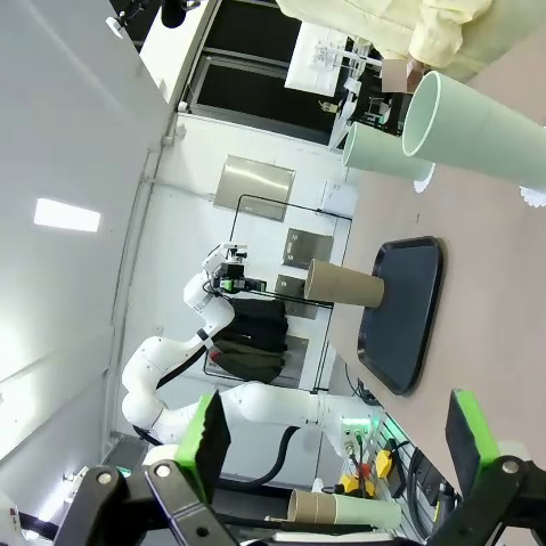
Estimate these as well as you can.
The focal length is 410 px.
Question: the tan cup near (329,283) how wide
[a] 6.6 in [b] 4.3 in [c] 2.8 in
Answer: c

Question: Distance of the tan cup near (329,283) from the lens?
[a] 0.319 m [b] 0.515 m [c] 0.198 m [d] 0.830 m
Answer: d

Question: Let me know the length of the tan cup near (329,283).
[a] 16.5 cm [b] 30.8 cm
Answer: a

